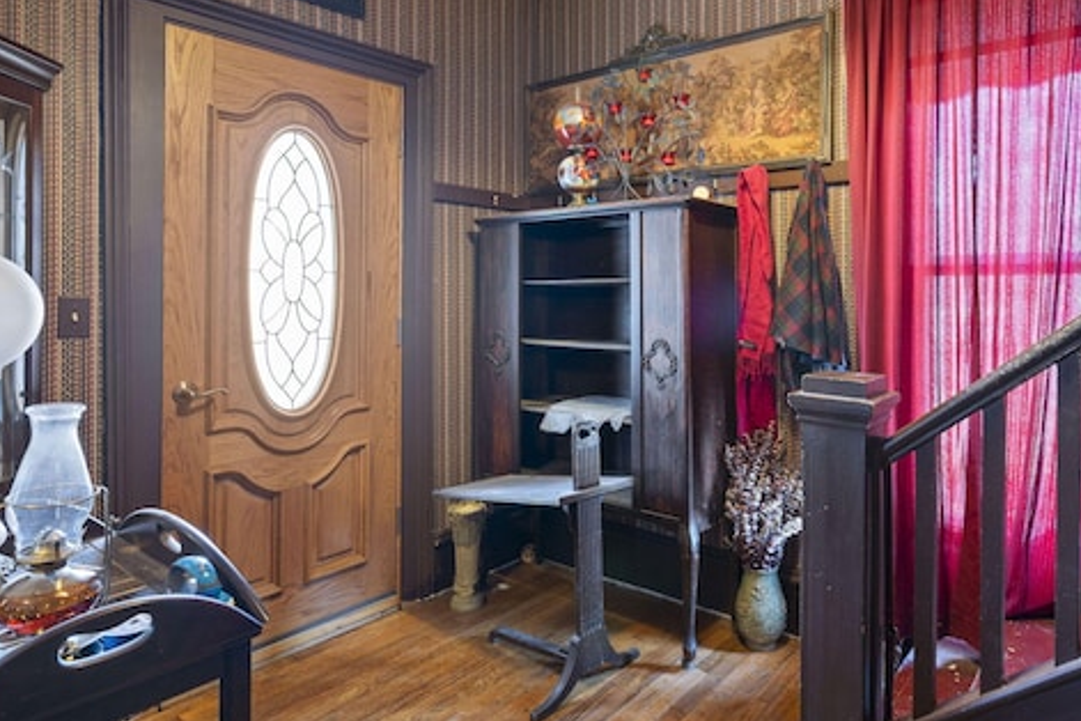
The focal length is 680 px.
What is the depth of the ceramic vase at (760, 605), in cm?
258.4
